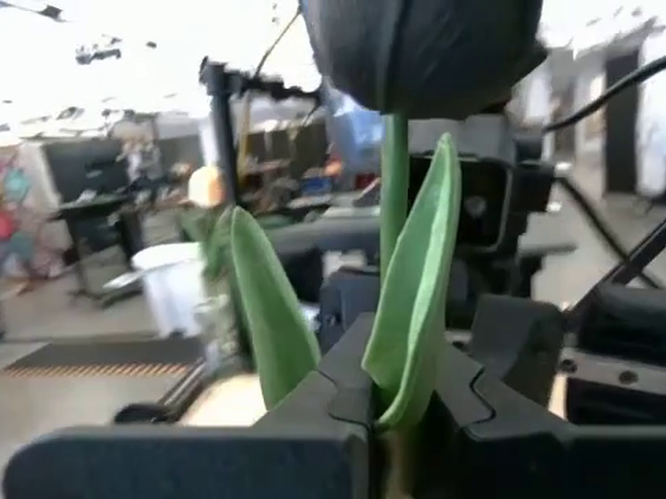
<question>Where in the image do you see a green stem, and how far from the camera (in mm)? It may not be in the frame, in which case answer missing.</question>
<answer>(393, 180), 97 mm</answer>
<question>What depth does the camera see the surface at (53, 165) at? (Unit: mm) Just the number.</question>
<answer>3798</answer>
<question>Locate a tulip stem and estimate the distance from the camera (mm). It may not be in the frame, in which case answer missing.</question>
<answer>(393, 208), 99 mm</answer>
